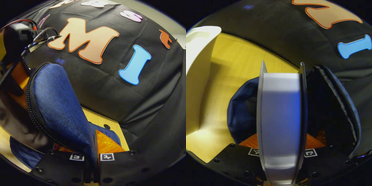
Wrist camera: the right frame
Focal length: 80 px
Question: I'm checking: the book at (280,116) further than 100 millimeters from the camera? Write 1 for yes and 0 for no.
Answer: 0

Question: I'm checking: the point at (290,89) further than 100 millimeters from the camera? Write 1 for yes and 0 for no.
Answer: 0

Question: I'm checking: the point at (279,104) further than 40 millimeters from the camera? Write 1 for yes and 0 for no.
Answer: 1

Question: I'm checking: the point at (284,87) further than 50 millimeters from the camera? Write 1 for yes and 0 for no.
Answer: 1

